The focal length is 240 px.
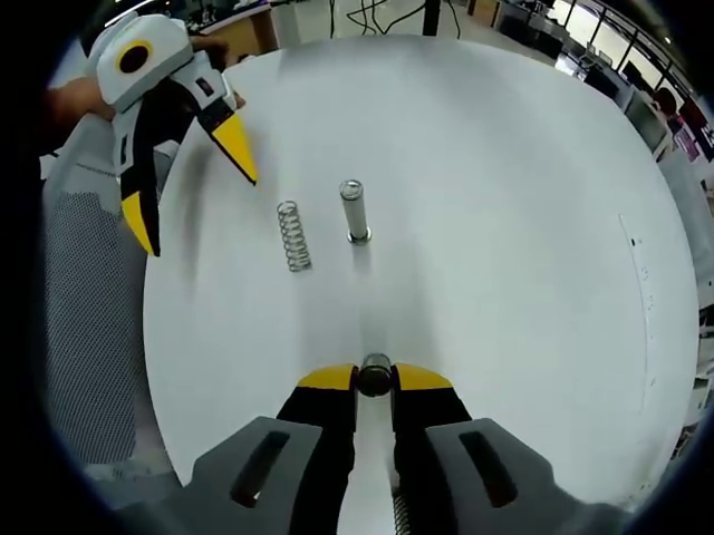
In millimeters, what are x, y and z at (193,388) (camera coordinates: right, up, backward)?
(-137, -100, -131)

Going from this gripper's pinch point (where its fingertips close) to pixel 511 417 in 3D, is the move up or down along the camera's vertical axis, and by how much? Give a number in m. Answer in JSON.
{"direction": "down", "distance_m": 0.048}

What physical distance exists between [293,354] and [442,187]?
0.537ft

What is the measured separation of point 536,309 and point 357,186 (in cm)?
15.3

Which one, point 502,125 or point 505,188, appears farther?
point 502,125

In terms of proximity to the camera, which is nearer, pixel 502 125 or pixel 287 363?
pixel 287 363

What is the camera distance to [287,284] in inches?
6.09

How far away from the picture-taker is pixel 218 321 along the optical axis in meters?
0.148

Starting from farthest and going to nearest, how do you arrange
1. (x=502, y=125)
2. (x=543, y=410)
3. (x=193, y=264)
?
1. (x=502, y=125)
2. (x=193, y=264)
3. (x=543, y=410)

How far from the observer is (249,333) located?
145 millimetres

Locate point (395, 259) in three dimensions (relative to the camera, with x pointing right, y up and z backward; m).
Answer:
(0.020, 0.003, -0.158)

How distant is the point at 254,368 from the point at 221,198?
14.8cm

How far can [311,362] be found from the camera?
138 mm

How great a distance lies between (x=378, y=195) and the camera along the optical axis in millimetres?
173

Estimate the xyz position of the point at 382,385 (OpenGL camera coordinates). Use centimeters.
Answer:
(0.8, -5.8, -10.1)

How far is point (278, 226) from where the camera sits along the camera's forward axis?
0.553 feet

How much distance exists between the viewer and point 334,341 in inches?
5.61

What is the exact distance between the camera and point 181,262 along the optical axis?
0.538ft

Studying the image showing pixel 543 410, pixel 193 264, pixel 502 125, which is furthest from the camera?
pixel 502 125

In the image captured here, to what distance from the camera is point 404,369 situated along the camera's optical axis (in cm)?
10.3

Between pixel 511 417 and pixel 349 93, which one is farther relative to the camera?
pixel 349 93

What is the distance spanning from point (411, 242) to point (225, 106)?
0.161 meters

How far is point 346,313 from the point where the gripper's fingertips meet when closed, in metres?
0.041

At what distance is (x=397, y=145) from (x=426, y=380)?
184mm

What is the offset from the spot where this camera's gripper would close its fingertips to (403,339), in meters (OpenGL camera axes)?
(0.019, 0.014, -0.016)

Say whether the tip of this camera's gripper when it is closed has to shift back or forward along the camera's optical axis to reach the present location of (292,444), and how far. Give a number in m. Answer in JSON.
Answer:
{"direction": "back", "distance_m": 0.079}

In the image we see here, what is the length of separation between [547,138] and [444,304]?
0.256 metres
